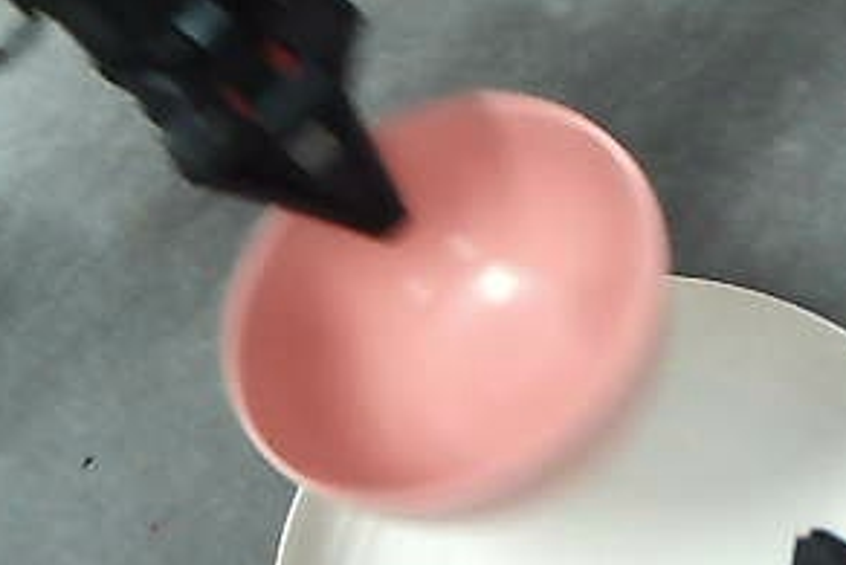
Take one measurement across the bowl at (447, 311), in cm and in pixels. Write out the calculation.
Actual size ≈ 12.4 cm
Edge pixels: (273, 463), (632, 161)
Apparent size = sqrt((632 - 273)^2 + (463 - 161)^2) = 469 px
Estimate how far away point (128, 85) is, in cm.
33.6
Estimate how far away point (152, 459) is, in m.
0.472
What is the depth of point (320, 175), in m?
0.349
